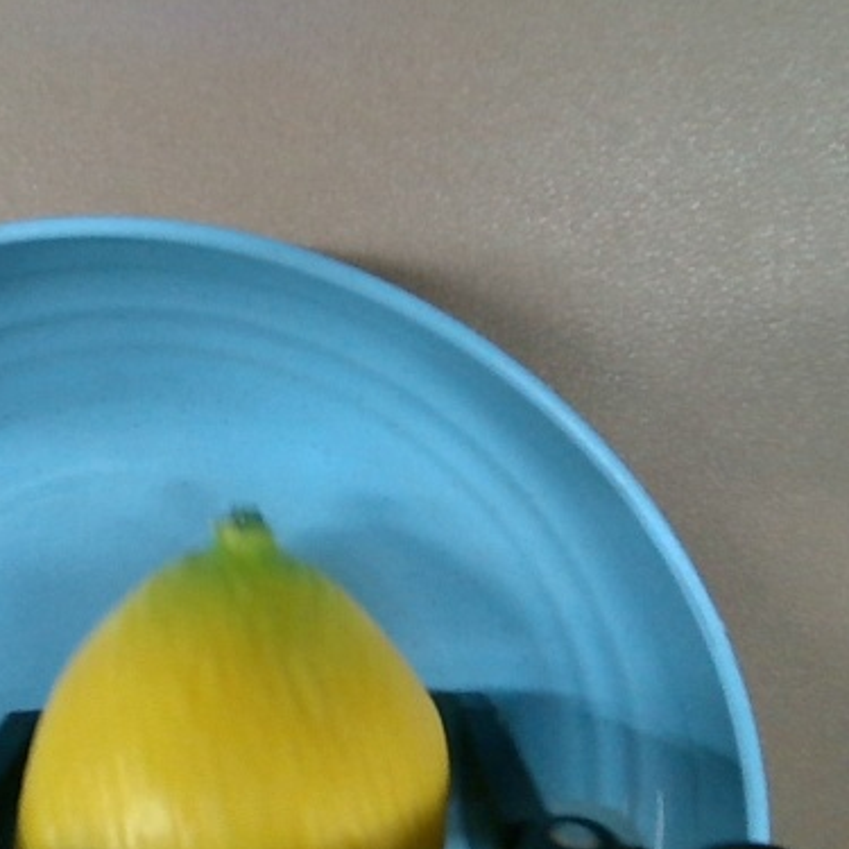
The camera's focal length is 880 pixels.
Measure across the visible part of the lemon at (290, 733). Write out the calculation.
Physical span: about 5.3 cm
Opposite edges: (37, 733), (442, 733)
Apparent span = 442 - 37 = 405 px
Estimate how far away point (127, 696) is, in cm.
10.8
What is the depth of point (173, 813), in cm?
9.7
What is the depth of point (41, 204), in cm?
15.4
